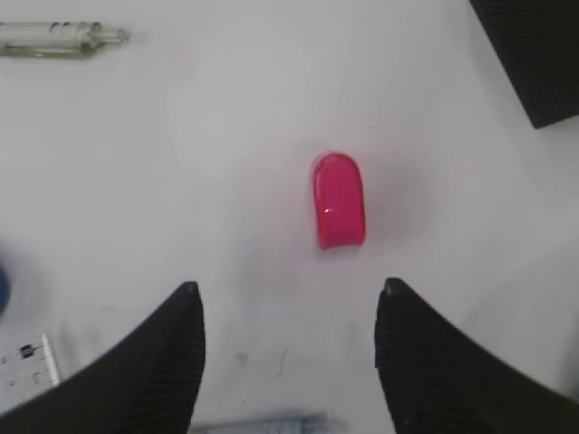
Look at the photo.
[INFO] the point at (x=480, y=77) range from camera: 21 cm
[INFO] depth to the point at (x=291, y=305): 20 cm
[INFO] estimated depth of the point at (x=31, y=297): 20 cm
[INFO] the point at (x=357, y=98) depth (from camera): 21 cm
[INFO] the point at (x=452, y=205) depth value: 20 cm
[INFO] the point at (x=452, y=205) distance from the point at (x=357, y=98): 7 cm
